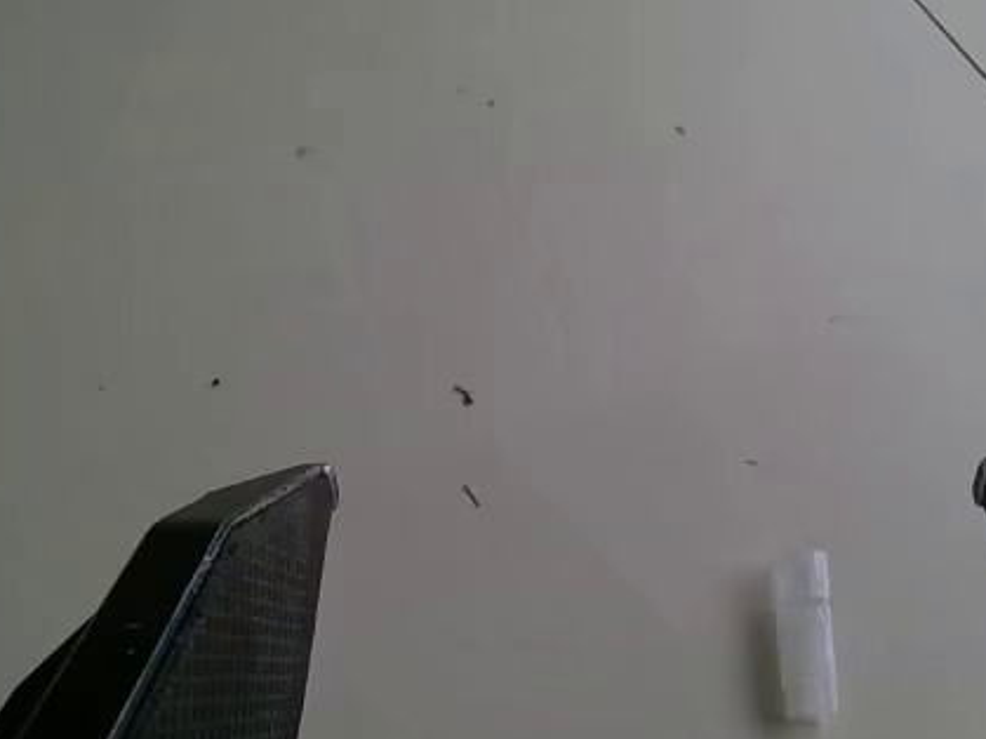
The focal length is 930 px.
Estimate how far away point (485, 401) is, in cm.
19.2
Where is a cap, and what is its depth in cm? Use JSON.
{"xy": [798, 636], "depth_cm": 17.3}
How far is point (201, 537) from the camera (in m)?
0.072
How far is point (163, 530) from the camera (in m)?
0.074
